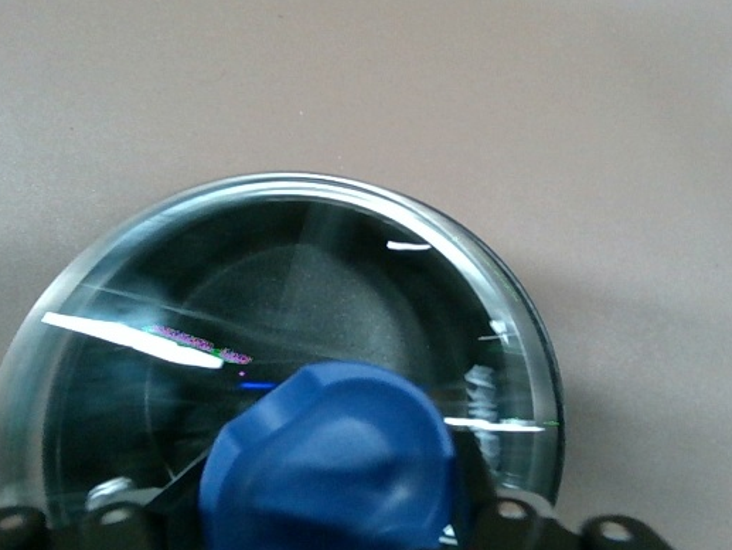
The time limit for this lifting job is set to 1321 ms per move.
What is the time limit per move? 1321 ms
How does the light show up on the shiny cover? as bright white streaks of glare
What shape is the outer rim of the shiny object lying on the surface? round
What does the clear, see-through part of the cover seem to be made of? glass
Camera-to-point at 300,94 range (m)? 0.269 m
